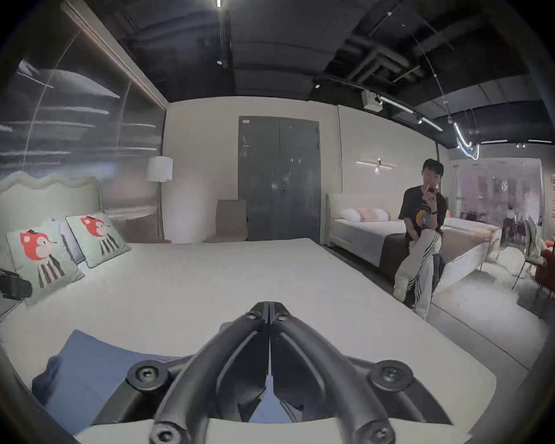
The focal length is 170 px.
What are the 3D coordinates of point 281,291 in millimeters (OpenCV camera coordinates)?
(15, 254, 605)

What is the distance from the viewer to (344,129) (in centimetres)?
294.5

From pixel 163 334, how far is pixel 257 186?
266.9 centimetres

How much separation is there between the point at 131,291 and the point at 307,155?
3031 millimetres

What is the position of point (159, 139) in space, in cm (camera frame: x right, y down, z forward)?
(-199.9, -143.0, 230.8)

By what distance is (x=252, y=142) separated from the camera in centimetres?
272.9

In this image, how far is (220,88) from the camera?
2485mm

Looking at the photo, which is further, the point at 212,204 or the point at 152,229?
the point at 212,204

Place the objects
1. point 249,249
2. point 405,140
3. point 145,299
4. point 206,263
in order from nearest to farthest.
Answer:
point 145,299 → point 206,263 → point 249,249 → point 405,140

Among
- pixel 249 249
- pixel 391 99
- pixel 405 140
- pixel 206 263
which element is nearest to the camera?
pixel 206 263

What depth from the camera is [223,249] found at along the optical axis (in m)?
1.118

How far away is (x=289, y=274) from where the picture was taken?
0.745 metres

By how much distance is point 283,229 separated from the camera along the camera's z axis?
302.2 centimetres

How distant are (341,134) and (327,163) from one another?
68.9 centimetres

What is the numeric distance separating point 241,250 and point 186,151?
2.382 metres

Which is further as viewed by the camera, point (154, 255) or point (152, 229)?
point (152, 229)

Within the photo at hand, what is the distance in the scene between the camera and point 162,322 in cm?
37.1

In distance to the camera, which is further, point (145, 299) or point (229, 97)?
point (229, 97)

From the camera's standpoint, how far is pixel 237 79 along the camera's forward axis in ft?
6.906

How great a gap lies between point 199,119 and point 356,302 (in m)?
3.302

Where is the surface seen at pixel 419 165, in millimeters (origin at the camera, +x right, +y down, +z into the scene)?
(3645, -1467, 3358)

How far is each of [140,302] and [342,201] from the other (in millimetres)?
3004

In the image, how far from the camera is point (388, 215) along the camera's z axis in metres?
2.678
